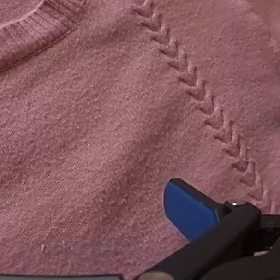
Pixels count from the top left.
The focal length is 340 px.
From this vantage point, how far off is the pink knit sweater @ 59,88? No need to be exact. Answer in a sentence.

The z-distance from the camera to the pink knit sweater @ 59,88 is 18cm.

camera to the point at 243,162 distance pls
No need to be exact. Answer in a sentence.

The camera is separated from the point at 243,162 by 21cm.

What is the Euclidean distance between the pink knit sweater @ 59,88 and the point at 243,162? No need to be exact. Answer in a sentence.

The distance of the pink knit sweater @ 59,88 from the point at 243,162 is about 12cm.

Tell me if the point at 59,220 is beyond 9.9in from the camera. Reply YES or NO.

NO

